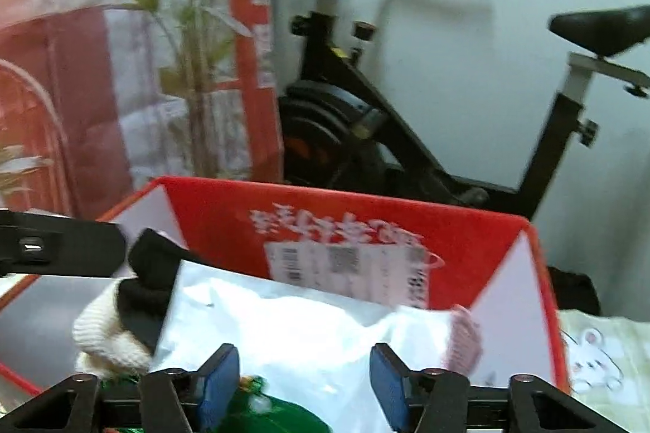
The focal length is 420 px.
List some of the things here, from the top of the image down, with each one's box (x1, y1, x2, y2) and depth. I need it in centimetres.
1. black glove: [117, 229, 212, 353]; 24.0 cm
2. white knitted glove: [72, 280, 152, 379]; 23.6 cm

